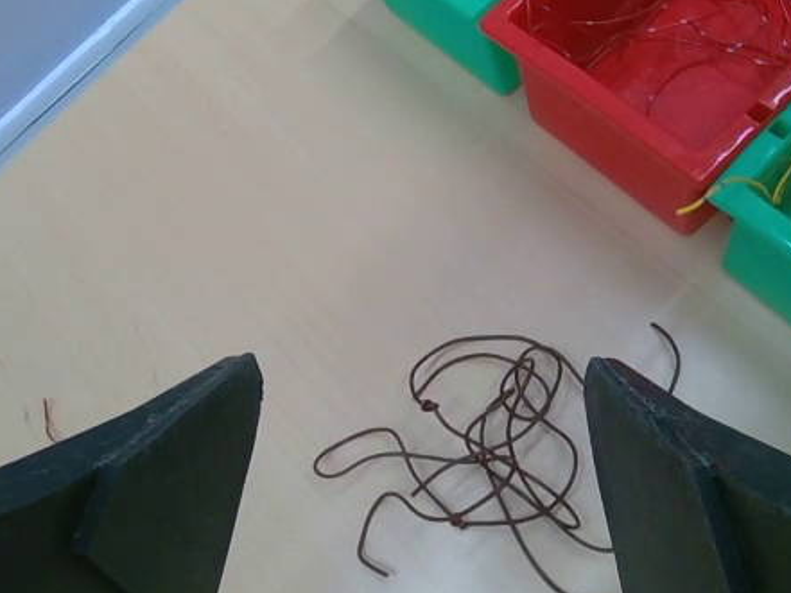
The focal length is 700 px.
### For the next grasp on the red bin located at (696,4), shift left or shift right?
Right.

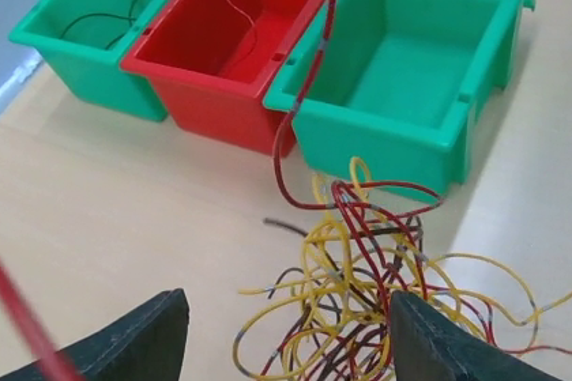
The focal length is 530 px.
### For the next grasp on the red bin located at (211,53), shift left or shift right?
Left.

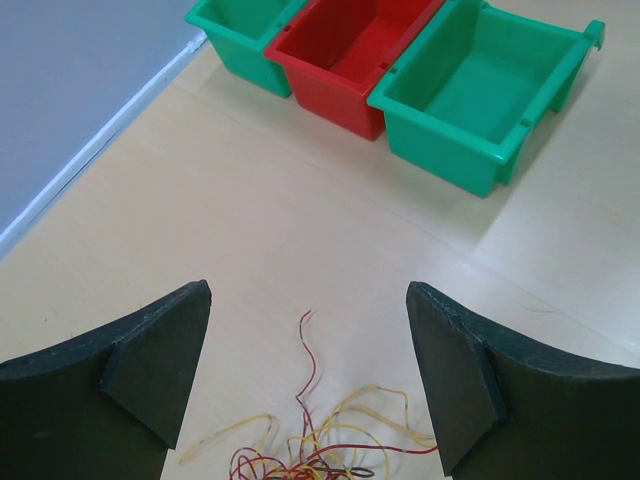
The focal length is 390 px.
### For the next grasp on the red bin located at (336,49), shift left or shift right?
Right.

